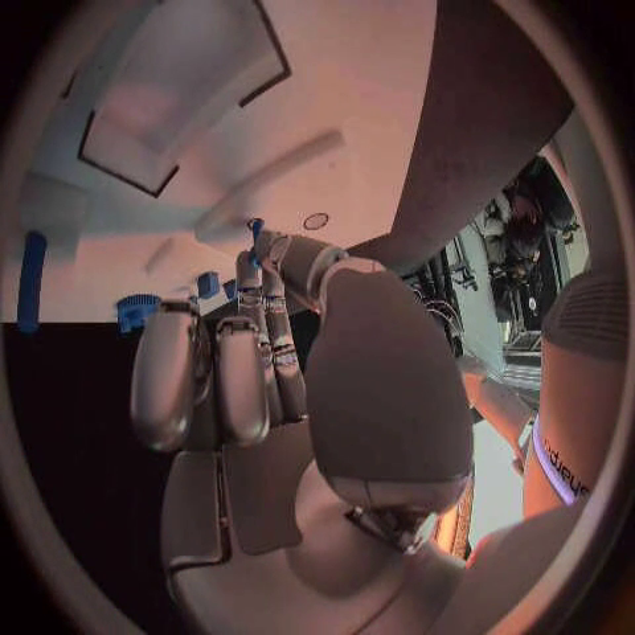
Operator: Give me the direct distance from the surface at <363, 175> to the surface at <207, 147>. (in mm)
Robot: approx 99mm
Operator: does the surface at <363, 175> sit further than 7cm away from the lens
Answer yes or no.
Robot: Yes
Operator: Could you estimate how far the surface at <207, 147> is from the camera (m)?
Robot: It's about 0.060m away.
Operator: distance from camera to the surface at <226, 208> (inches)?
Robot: Its depth is about 3.9in.
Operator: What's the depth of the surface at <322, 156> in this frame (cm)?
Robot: 8.7cm, roughly.
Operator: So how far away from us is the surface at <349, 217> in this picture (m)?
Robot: Around 0.158m.
